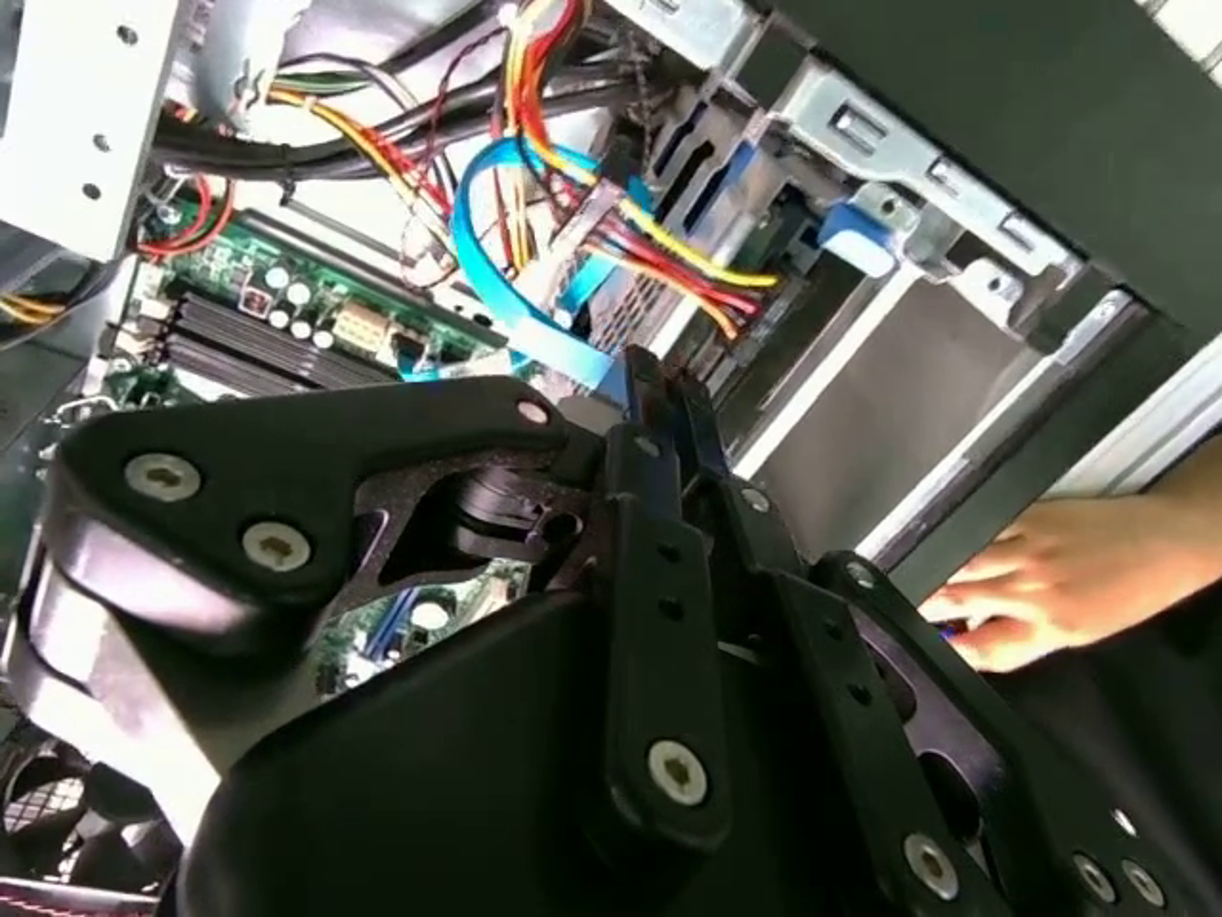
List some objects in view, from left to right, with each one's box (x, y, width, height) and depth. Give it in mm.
1. black cooling fan: [0, 736, 181, 156], 318 mm
2. black cable: [153, 65, 481, 116], 232 mm
3. green motherboard: [168, 214, 332, 149], 302 mm
4. multicolored power cable: [269, 90, 184, 158], 235 mm
5. black cable: [281, 0, 219, 75], 275 mm
6. multicolored power cable: [506, 0, 271, 338], 164 mm

